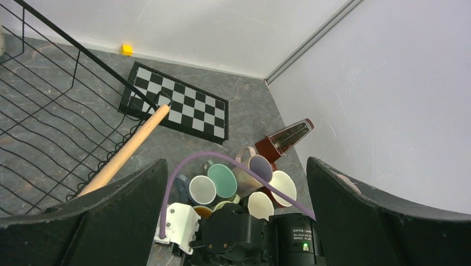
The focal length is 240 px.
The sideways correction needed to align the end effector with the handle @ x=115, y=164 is 18.3cm to the left.
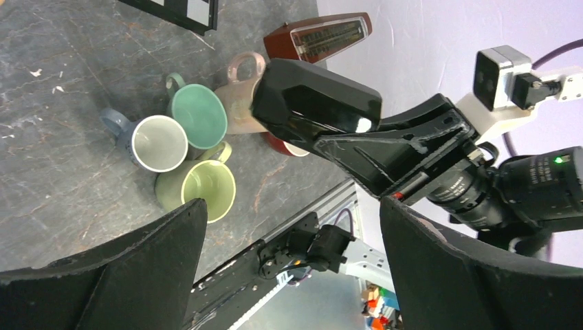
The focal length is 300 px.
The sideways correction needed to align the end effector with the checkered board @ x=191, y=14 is 15.2cm to the left.
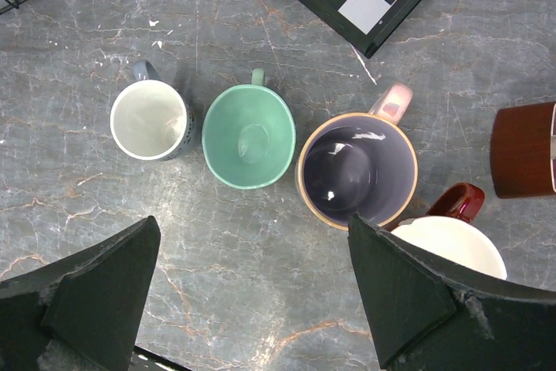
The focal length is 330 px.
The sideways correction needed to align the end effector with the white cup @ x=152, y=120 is 10.2cm to the left.
